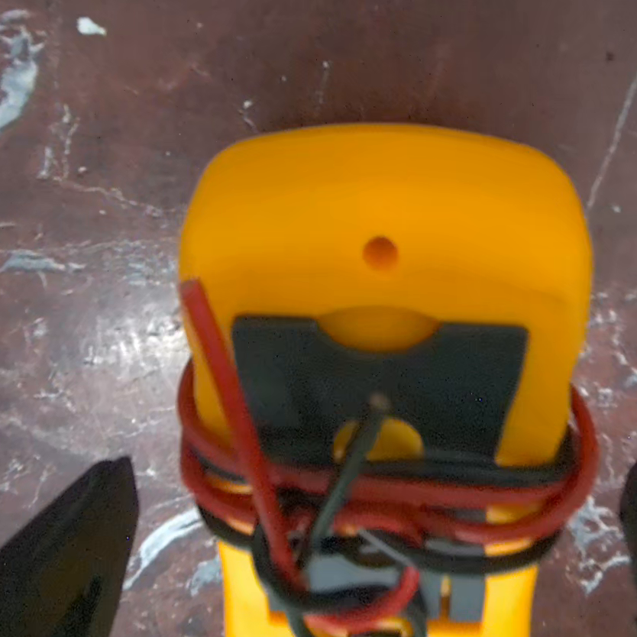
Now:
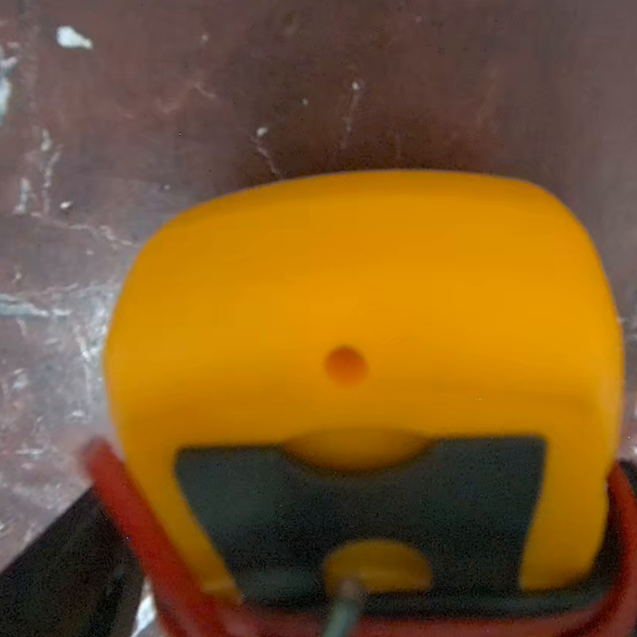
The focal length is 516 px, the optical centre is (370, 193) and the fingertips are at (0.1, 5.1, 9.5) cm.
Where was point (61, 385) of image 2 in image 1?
[75, 333]
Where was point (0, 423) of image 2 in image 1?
[21, 369]
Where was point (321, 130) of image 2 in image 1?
[297, 102]
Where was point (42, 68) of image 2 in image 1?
[64, 52]
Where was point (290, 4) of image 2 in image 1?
out of view
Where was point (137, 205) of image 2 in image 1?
[143, 169]
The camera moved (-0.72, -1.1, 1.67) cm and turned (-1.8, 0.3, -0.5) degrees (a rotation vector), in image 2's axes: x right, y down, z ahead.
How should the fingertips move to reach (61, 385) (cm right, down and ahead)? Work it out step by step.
Match in image 1: (75, 333)
Lens distortion: small
Without the rotation = (75, 333) rotated by (1.8, -0.3, 0.5) degrees = (73, 314)
Parallax in y = 314 - 385 = -71 px
Pixels from centre = 314 - 193 = 121 px
Depth = (focal length × move down - pixels from centre × move ahead) / parallax = (516 × (-1.1) - 121 × 1.67) / (-71) = (-567.6 - 202.07) / (-71) = -769.67 / (-71) = 10.8 cm
Right of the camera ≈ -6.5 cm
Down from the camera ≈ 3.8 cm
Offset = (right, down, depth) - fingertips = (-6.5, 3.8, 10.8) - (0.1, 5.1, 9.5) = (-6.6, -1.3, 1.3) cm
Between the fingers? no
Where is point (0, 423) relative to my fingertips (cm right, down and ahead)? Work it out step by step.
Match in image 1: (21, 369)
Lens distortion: small
Without the rotation = (21, 369) rotated by (1.8, -0.3, 0.5) degrees = (19, 349)
Parallax in y = 349 - 423 = -74 px
Pixels from centre = 349 - 193 = 156 px
Depth = (focal length × move down - pixels from centre × move ahead) / parallax = (516 × (-1.1) - 156 × 1.67) / (-74) = (-567.6 - 260.52) / (-74) = -828.12 / (-74) = 11.2 cm
Right of the camera ≈ -8.0 cm
Down from the camera ≈ 4.7 cm
Offset = (right, down, depth) - fingertips = (-8.0, 4.7, 11.2) - (0.1, 5.1, 9.5) = (-8.1, -0.4, 1.7) cm
Between the fingers? no
